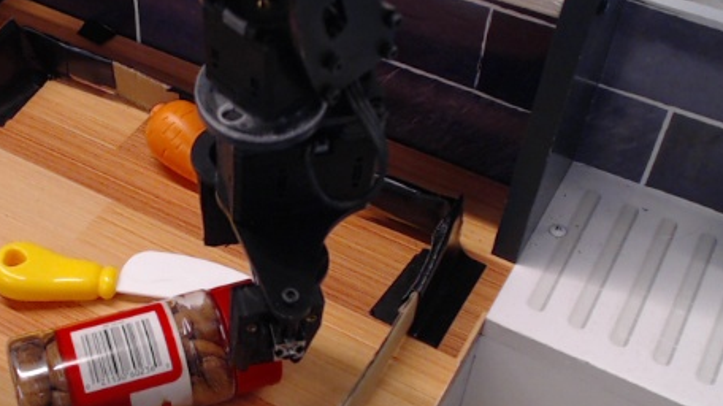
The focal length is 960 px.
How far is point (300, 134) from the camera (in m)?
0.275
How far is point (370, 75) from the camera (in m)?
0.291
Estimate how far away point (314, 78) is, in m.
0.255
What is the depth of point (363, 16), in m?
0.255
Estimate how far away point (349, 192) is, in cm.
30.8
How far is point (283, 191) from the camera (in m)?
0.301
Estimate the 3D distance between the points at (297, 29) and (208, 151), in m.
0.115
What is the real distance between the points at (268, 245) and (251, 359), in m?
0.049
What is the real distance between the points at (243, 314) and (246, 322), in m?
0.003
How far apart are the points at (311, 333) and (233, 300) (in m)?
0.029
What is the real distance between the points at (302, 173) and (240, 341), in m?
0.063
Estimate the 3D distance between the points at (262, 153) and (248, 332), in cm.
6.3
